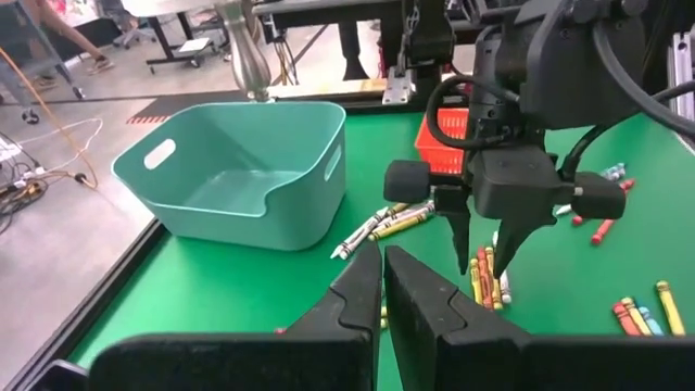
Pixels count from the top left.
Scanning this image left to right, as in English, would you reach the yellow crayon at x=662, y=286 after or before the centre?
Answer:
after
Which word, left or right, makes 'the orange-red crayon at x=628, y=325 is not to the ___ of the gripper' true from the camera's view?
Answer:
left
